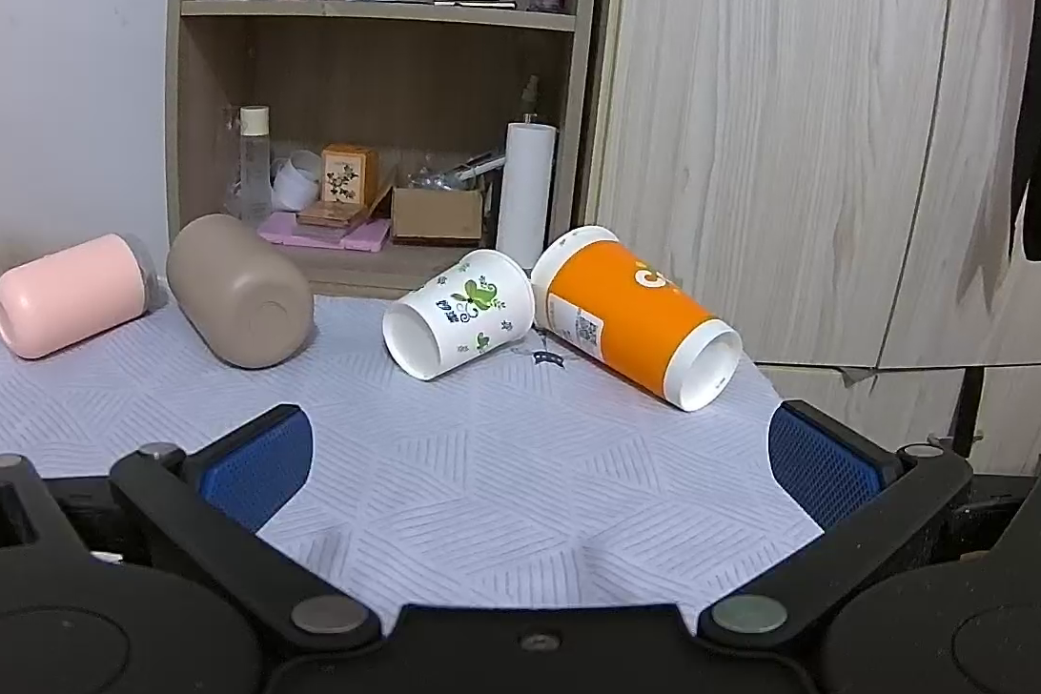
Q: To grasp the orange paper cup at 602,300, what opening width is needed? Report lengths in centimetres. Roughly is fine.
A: Probably around 7 cm.
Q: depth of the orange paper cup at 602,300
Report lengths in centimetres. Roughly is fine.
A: 46 cm or so.
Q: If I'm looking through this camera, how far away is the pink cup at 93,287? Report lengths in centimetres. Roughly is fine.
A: The pink cup at 93,287 sits about 40 cm away.
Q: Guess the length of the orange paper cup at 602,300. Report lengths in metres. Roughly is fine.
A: It's about 0.15 m long.
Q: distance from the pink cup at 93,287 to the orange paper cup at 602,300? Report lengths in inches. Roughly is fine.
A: About 13 in apart.
